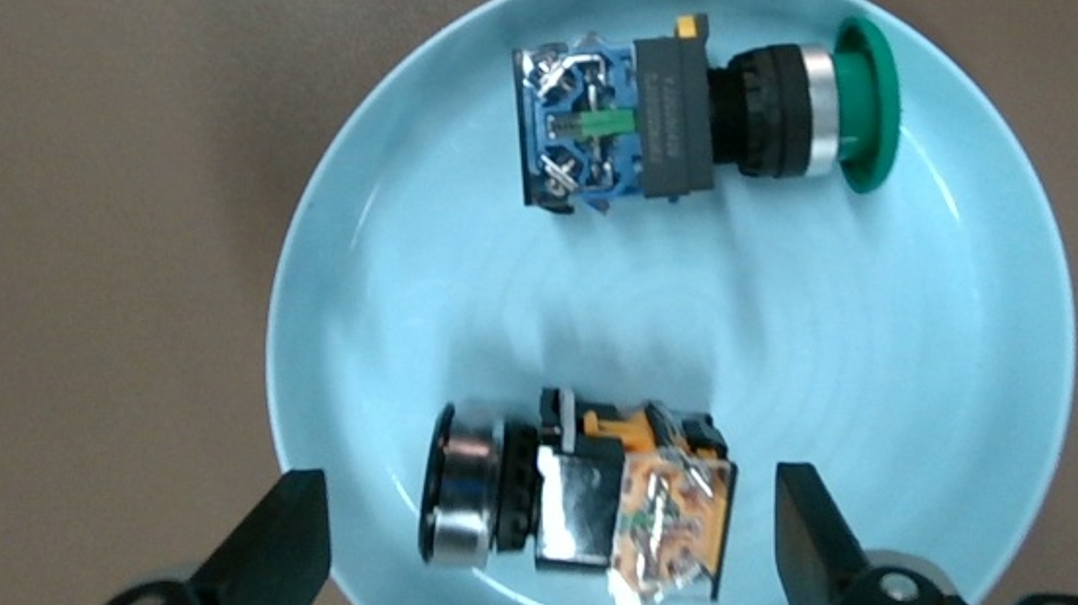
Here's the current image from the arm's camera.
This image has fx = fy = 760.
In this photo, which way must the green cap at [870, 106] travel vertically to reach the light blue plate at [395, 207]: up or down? down
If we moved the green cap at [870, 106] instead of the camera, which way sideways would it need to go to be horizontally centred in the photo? left
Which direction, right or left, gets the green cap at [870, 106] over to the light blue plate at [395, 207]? left
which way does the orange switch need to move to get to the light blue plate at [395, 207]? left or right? left
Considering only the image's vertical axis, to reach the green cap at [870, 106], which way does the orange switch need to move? up
